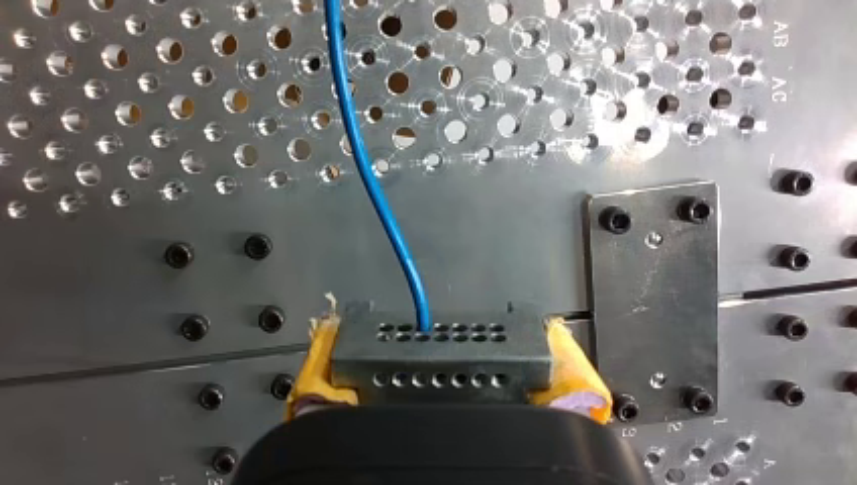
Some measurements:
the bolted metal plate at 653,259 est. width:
1.9 inches
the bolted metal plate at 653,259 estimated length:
3.9 inches
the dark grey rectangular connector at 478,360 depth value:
4.3 inches
